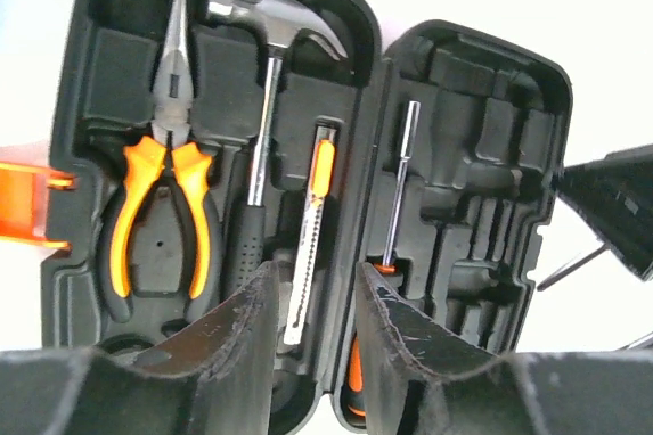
If the robot finishes with the pliers located at [139, 185] and moves on to the thin screwdriver located at [402, 172], is its sideways motion in the image to the left or right?
a: right
b: left
-> a
If someone said the camera shows the thin screwdriver located at [402, 172] on the gripper's left, would you disagree or agree?
a: disagree
b: agree
-> a
Filling the blank in 'the hammer located at [264, 115] is to the ___ of the pliers located at [139, 185]', which word makes it false, right or left?
a: right
b: left
-> b
If y counts upward from the bottom of the image, does min(y of the hammer located at [264, 115], y of the orange latch located at [0, 200]) equal the y of the hammer located at [264, 115]?
a: no
b: yes
-> a
